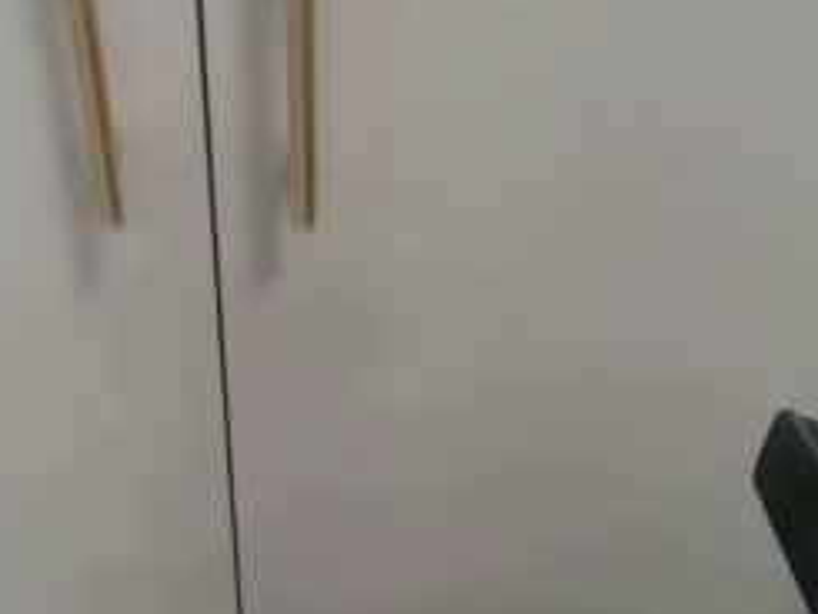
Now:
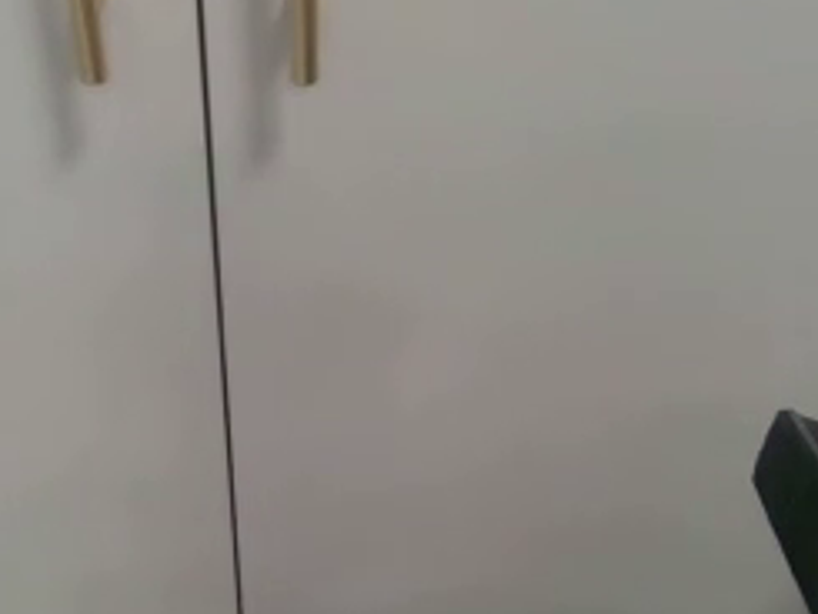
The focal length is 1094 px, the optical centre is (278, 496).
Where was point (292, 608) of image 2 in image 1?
out of view
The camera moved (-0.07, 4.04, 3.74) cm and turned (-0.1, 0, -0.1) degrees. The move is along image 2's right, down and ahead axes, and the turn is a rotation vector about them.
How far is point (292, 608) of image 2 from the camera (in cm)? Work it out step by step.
In image 1: out of view, so can't triangulate
Depth by eye ~ 63.1 cm
